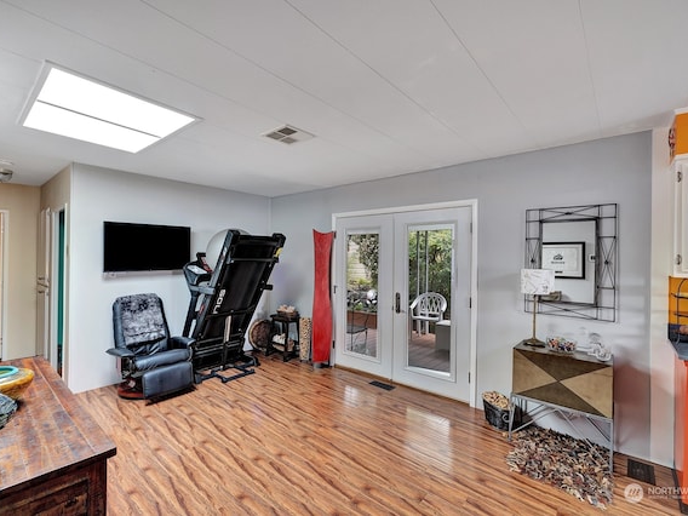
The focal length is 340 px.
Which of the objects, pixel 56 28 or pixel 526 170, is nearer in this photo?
pixel 56 28

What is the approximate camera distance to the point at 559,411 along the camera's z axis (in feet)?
9.85

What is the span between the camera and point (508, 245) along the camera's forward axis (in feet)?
11.0

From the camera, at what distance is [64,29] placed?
4.71ft

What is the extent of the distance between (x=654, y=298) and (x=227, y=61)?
10.8 feet

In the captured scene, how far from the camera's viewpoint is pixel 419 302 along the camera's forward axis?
402 cm

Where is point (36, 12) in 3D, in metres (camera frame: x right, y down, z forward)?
(-1.23, -0.98, 1.33)

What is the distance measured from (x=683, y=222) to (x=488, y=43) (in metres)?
1.88

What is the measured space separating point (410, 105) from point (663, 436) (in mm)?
2997

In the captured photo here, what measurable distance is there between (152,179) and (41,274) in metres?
2.33

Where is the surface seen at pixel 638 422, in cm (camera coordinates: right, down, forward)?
(223, 124, 268)

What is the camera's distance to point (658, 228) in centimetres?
263

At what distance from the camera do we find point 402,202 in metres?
4.14

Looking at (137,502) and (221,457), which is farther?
(221,457)

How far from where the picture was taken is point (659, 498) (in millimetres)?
2267

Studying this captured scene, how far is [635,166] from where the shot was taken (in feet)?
8.99

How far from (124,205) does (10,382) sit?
2.99 m

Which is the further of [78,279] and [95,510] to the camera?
[78,279]

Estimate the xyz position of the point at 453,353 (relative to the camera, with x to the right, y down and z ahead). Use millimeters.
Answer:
(1160, 1013, 3697)

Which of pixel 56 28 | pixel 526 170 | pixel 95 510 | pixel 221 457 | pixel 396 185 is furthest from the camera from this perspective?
pixel 396 185

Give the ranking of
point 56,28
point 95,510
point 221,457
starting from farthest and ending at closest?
1. point 221,457
2. point 56,28
3. point 95,510

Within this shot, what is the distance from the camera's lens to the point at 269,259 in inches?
165

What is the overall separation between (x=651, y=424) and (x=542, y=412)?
72 cm
